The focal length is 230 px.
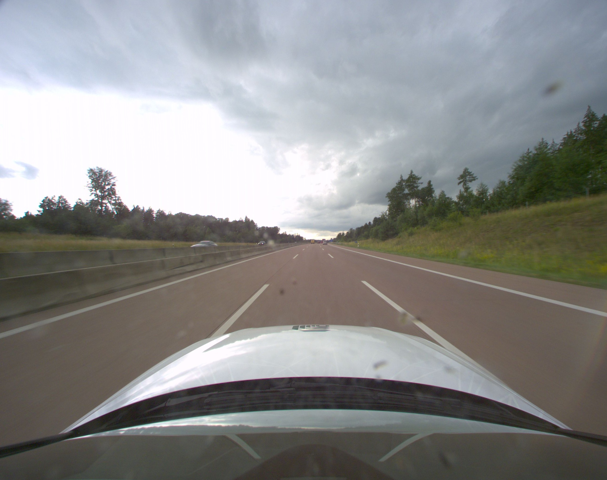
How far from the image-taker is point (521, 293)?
625 centimetres

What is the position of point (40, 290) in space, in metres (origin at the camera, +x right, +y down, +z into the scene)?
(-6.28, 1.20, 5.33)

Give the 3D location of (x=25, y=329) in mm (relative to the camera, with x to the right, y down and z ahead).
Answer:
(-5084, 1611, 4095)

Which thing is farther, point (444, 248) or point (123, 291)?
point (444, 248)

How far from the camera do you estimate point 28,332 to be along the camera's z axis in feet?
13.0

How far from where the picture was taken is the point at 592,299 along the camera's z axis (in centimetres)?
555

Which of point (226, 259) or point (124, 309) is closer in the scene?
point (124, 309)

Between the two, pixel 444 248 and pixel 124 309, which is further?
pixel 444 248

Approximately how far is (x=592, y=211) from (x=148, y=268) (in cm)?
2473

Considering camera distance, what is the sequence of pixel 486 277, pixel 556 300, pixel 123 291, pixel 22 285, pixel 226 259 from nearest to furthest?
pixel 22 285, pixel 556 300, pixel 123 291, pixel 486 277, pixel 226 259

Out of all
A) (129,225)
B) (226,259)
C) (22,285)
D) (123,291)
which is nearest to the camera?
(22,285)

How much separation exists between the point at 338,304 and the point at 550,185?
1333 inches

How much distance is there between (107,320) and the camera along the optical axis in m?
4.47

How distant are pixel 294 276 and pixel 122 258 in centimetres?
798

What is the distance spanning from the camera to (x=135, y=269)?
27.0 feet

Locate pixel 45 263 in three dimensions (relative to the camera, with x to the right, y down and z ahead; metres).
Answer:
(-8.53, 0.81, 7.39)

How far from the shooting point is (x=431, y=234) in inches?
1213

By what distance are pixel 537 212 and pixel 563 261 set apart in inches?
413

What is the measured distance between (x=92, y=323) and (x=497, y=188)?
4613 cm

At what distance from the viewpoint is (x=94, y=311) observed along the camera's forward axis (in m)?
5.08

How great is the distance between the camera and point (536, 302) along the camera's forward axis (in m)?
5.35

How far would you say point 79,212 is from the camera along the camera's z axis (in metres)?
51.4

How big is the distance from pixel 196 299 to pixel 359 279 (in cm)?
573
